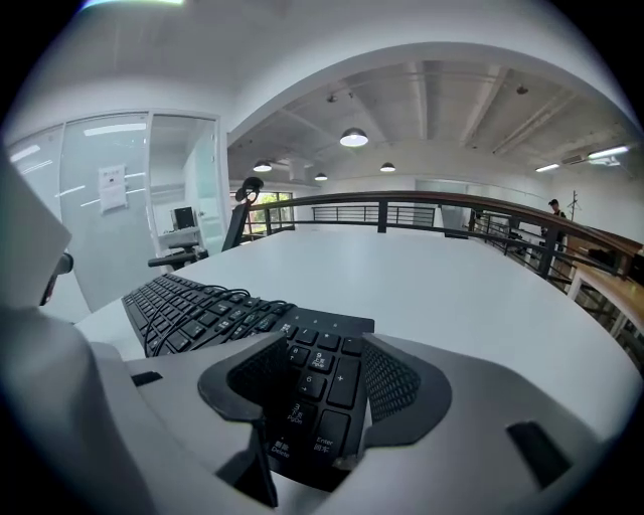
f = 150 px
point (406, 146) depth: 4.12 m
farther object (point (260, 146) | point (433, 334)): Point (260, 146)
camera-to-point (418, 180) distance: 4.48 m
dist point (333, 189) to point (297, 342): 6.56 m
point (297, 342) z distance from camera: 0.10 m
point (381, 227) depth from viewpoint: 1.06 m
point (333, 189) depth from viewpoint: 5.99 m
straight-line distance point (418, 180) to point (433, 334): 6.03 m
